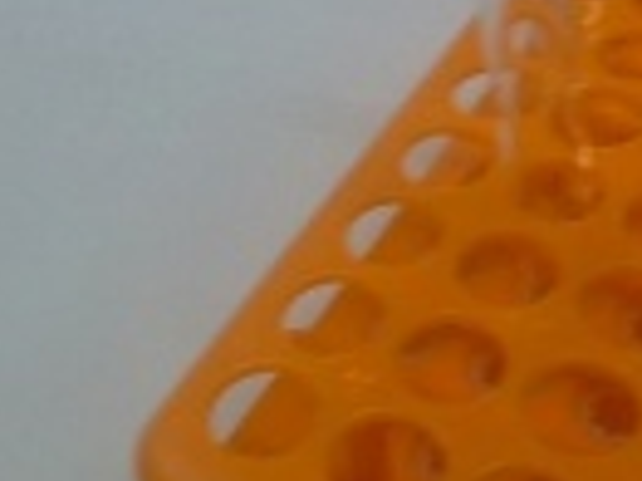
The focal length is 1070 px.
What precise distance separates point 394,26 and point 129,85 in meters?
0.084

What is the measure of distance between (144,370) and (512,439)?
107 mm

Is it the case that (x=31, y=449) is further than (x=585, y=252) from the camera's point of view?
Yes

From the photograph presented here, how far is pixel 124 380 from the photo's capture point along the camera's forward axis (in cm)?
24.4

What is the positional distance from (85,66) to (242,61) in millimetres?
51

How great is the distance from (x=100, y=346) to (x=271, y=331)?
0.266 feet

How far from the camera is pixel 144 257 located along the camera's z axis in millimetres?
272

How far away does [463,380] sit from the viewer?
0.578 feet

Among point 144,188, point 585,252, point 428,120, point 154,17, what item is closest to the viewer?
point 585,252

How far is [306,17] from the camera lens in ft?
1.120

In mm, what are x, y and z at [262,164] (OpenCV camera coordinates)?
(-16, -21, 293)

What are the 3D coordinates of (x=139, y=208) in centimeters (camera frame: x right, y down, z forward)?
(-4.9, -0.8, 28.6)

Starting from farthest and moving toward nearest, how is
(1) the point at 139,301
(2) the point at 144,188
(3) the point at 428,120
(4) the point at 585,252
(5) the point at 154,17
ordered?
(5) the point at 154,17 > (2) the point at 144,188 > (1) the point at 139,301 > (3) the point at 428,120 > (4) the point at 585,252

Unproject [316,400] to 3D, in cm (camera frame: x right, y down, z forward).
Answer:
(-0.1, 2.6, 17.5)

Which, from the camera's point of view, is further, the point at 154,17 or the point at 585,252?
the point at 154,17

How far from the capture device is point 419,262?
0.635 feet

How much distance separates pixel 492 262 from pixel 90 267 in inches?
4.71

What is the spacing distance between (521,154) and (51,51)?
7.55 inches

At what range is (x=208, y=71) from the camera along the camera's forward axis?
1.073 ft

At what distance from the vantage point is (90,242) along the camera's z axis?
0.278 meters

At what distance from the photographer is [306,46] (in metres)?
0.331

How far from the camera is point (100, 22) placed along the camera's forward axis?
35.3cm
